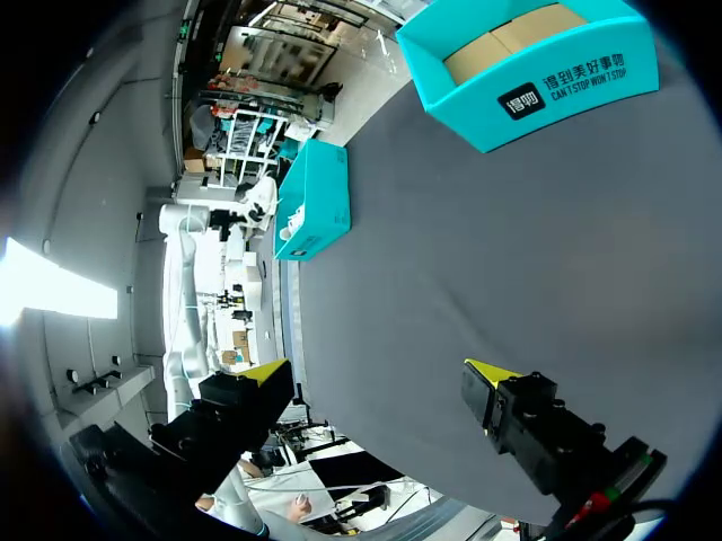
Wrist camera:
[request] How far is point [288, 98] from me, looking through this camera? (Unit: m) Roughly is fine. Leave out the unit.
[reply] 2.45
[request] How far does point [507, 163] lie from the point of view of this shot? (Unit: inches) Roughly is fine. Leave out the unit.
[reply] 11
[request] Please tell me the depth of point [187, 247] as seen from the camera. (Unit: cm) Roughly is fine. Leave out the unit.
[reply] 62
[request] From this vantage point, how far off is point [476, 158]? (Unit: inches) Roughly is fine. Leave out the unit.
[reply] 13
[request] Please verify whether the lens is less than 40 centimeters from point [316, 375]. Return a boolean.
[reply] false
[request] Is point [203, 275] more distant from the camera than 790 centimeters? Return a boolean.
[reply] false
